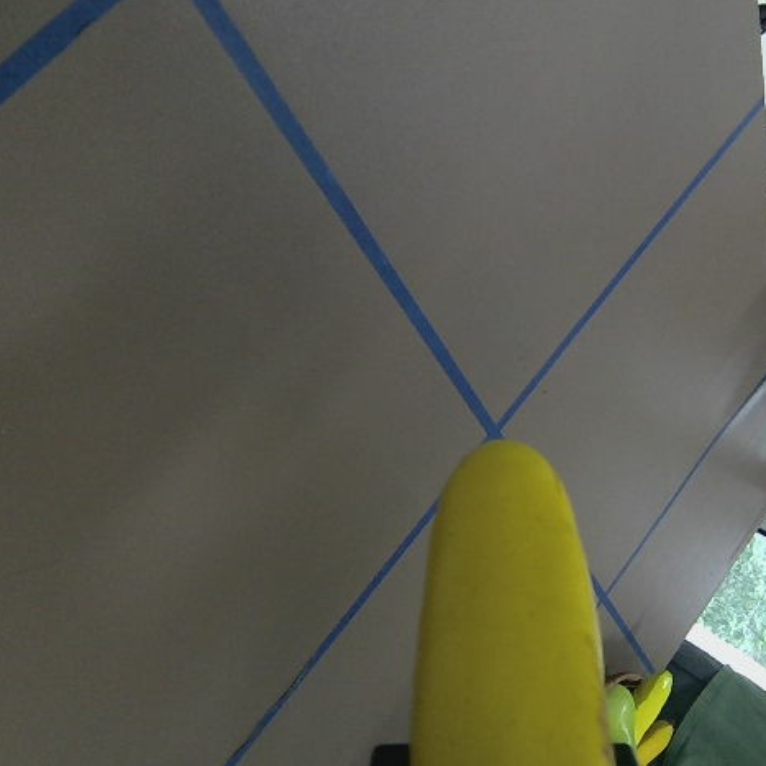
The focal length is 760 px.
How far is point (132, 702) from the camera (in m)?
0.44
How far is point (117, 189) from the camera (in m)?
0.32
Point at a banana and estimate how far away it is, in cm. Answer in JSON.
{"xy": [507, 666], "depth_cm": 13.6}
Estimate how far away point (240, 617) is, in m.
0.47
